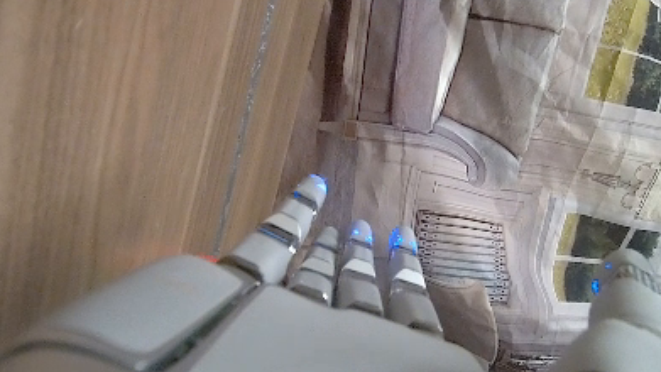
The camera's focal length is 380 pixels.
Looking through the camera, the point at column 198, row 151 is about 30.2 centimetres away.
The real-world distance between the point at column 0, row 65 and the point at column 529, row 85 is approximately 61.0 centimetres.
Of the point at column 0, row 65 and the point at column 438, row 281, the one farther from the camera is the point at column 438, row 281.
